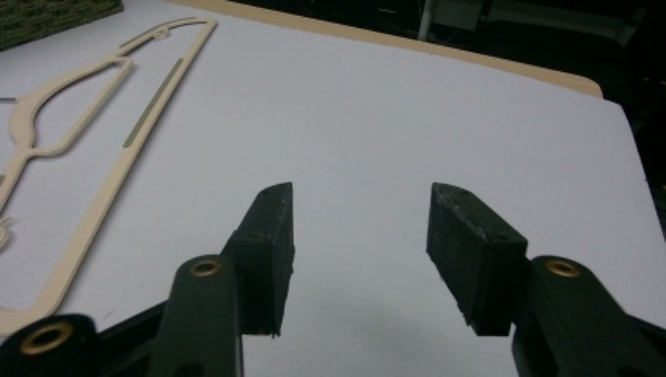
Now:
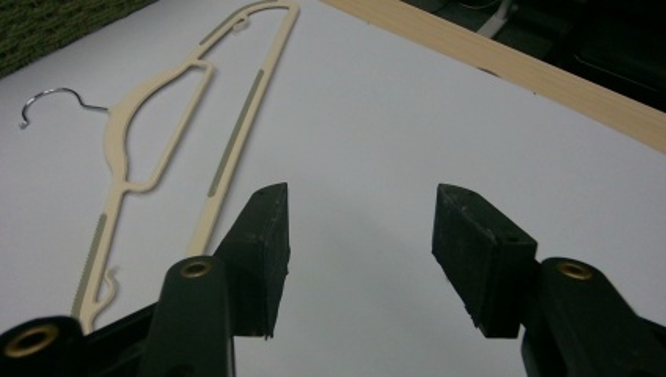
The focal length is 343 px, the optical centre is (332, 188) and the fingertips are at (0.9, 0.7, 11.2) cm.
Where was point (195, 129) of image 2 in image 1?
[112, 106]
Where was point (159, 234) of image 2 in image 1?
[66, 186]
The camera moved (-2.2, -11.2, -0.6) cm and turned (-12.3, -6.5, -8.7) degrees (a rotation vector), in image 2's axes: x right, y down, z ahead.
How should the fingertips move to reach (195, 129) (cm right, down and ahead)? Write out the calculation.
Same point in image 1: (112, 106)
Lens distortion: small
Corrected for the turn = (112, 106) rotated by (12.3, 6.5, 8.7) degrees = (168, 0)
Parallax in y = 0 - 129 = -129 px
Pixels from centre = 0 - 188 = -188 px
Depth = (focal length * move down - pixels from centre * move ahead) / parallax = (343 * (-11.2) - (-188) * (-0.6)) / (-129) = (-3841.6 - 112.8) / (-129) = -3954.4 / (-129) = 30.7 cm
Right of the camera = (x - centre x) * depth / focal length = (195 - 332) * 30.7 / 343 = -12.3 cm
Down from the camera = (y - centre y) * depth / focal length = (129 - 188) * 30.7 / 343 = -5.3 cm
Offset = (right, down, depth) - fingertips = (-12.3, -5.3, 30.7) - (0.9, 0.7, 11.2) = (-13.2, -6.0, 19.5) cm
Is that point where the fingertips would close? no
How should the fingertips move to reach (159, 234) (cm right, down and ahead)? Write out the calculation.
Same point in image 1: (66, 186)
Lens distortion: small
Corrected for the turn = (66, 186) rotated by (12.3, 6.5, 8.7) degrees = (124, 78)
Parallax in y = 78 - 234 = -156 px
Pixels from centre = 78 - 188 = -110 px
Depth = (focal length * move down - pixels from centre * move ahead) / parallax = (343 * (-11.2) - (-110) * (-0.6)) / (-156) = (-3841.6 - 66) / (-156) = -3907.6 / (-156) = 25.0 cm
Right of the camera ~ -12.7 cm
Down from the camera ~ 3.5 cm
Offset = (right, down, depth) - fingertips = (-12.7, 3.5, 25.0) - (0.9, 0.7, 11.2) = (-13.6, 2.8, 13.8) cm
Is that point where the fingertips would close? no
